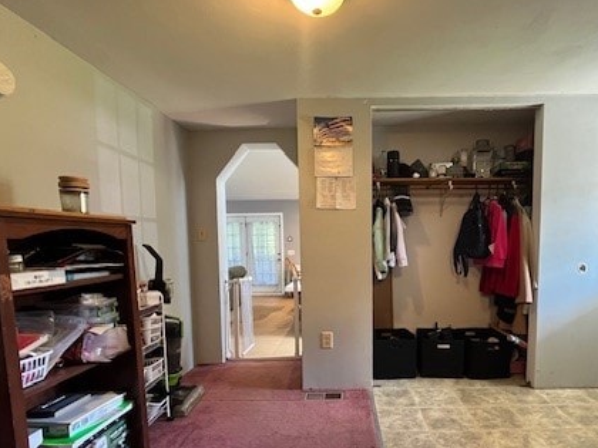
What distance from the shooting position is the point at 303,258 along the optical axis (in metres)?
2.76

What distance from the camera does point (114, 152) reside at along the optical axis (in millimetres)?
2638

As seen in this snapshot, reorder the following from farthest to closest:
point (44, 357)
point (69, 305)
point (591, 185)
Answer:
point (591, 185)
point (69, 305)
point (44, 357)

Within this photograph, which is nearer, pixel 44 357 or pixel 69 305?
pixel 44 357

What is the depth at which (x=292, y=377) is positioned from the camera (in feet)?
9.98

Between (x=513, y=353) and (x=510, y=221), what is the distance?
3.72ft

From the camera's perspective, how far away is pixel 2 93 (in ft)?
5.97

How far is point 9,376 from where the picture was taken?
1.20 metres

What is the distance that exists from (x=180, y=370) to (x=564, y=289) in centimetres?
295

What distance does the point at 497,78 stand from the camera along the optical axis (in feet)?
7.68

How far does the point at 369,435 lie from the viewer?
1.99 m

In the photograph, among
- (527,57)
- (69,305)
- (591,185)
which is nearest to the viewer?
(69,305)

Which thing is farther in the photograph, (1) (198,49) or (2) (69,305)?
(1) (198,49)

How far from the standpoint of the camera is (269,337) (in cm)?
457

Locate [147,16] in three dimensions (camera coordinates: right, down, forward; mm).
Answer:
(-644, -902, 1882)

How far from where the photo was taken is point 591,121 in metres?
2.51

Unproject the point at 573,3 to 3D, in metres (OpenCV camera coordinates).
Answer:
(1.20, -0.95, 1.55)

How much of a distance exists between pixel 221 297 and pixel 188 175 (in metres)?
1.18

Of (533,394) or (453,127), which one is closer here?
(533,394)

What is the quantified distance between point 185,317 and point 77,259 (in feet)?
6.37

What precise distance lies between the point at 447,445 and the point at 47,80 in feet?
9.29

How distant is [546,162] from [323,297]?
76.7 inches

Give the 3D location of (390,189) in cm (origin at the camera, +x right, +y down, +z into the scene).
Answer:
(87, -29, 333)
